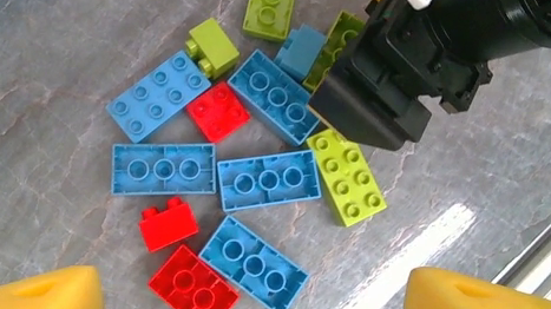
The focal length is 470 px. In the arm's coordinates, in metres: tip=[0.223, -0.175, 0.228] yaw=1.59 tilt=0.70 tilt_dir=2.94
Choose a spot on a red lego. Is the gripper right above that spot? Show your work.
Red lego: pixel (185, 282)
Where the gripper would land: (197, 244)
Offset right in the image ≈ -0.007 m
Offset up in the image ≈ -0.022 m
Image right, in the arm's axes = (cos(yaw), sin(yaw)) = (cos(1.59), sin(1.59)) = (-0.019, 1.000)
Image up, in the arm's axes = (-sin(yaw), cos(yaw)) = (-1.000, -0.019)
Move = offset right × image right + offset up × image up = -0.007 × (-0.019, 1.000) + (-0.022) × (-1.000, -0.019) = (0.022, -0.007) m
Target = tip + move = (0.223, -0.175) + (0.022, -0.007) = (0.245, -0.182) m
Distance to move = √(0.022² + (-0.007)²) = 0.023 m
Lined up (within 0.02 m)? 0.023 ≥ 0.02, so no
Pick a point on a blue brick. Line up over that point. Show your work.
Blue brick: pixel (235, 250)
Where the gripper would land: (197, 244)
Offset right in the image ≈ 0.023 m
Offset up in the image ≈ -0.004 m
Image right, in the arm's axes = (cos(yaw), sin(yaw)) = (cos(1.59), sin(1.59)) = (-0.019, 1.000)
Image up, in the arm's axes = (-sin(yaw), cos(yaw)) = (-1.000, -0.019)
Move = offset right × image right + offset up × image up = 0.023 × (-0.019, 1.000) + (-0.004) × (-1.000, -0.019) = (0.004, 0.023) m
Target = tip + move = (0.223, -0.175) + (0.004, 0.023) = (0.227, -0.152) m
Distance to move = √(0.004² + 0.023²) = 0.023 m
Lined up before moving (within 0.02 m)? 0.023 ≥ 0.02, so no
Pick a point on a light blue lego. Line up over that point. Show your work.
Light blue lego: pixel (175, 84)
Where the gripper would land: (197, 244)
Offset right in the image ≈ -0.016 m
Offset up in the image ≈ 0.102 m
Image right, in the arm's axes = (cos(yaw), sin(yaw)) = (cos(1.59), sin(1.59)) = (-0.019, 1.000)
Image up, in the arm's axes = (-sin(yaw), cos(yaw)) = (-1.000, -0.019)
Move = offset right × image right + offset up × image up = -0.016 × (-0.019, 1.000) + 0.102 × (-1.000, -0.019) = (-0.102, -0.018) m
Target = tip + move = (0.223, -0.175) + (-0.102, -0.018) = (0.121, -0.193) m
Distance to move = √((-0.102)² + (-0.018)²) = 0.104 m
Lined up before moving (within 0.02 m)? 0.104 ≥ 0.02, so no
